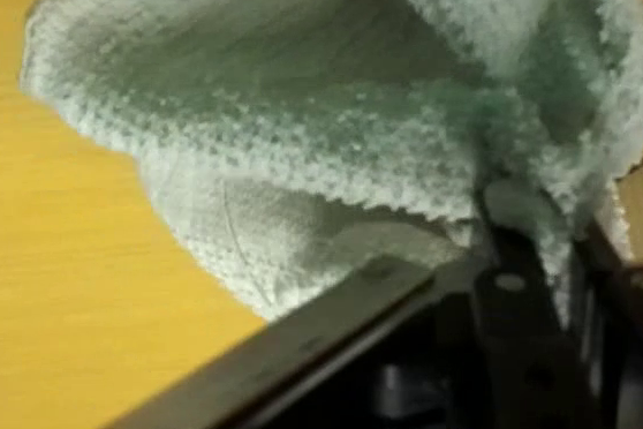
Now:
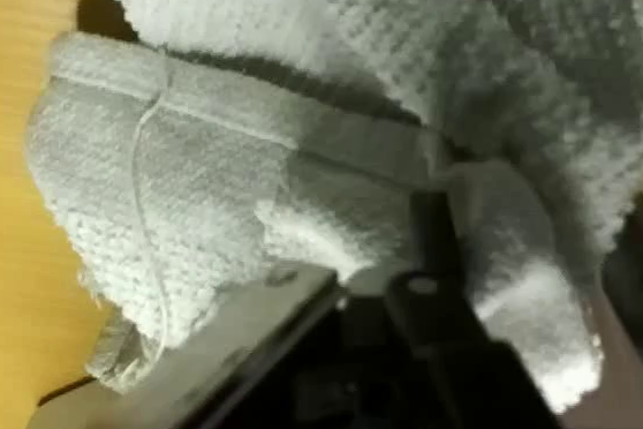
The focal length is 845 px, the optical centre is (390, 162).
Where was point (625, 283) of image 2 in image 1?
on the gripper
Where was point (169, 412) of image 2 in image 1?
on the gripper
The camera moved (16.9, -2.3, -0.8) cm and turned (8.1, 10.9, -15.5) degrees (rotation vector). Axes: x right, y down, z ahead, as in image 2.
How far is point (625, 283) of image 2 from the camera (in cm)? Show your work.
In image 1: it moves with the camera, so can't triangulate
Estimated depth: about 15.7 cm
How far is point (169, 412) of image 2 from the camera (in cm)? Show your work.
In image 1: it moves with the camera, so can't triangulate
Estimated depth: about 9.5 cm
